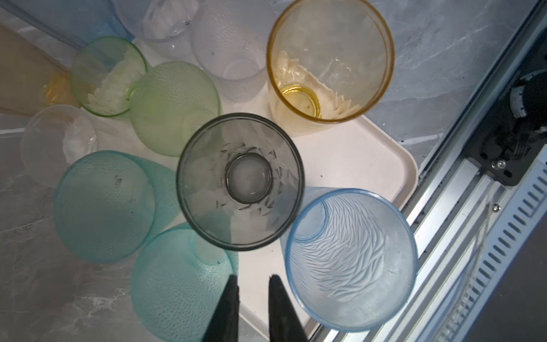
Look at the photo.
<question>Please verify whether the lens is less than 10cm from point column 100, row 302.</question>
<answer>no</answer>
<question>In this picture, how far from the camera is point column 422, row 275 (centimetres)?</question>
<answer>30.2</answer>
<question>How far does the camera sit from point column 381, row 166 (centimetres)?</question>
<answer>29.3</answer>
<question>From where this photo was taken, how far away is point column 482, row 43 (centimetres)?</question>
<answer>30.7</answer>
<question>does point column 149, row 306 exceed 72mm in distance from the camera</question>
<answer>yes</answer>
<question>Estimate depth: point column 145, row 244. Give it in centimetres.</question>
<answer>16.6</answer>
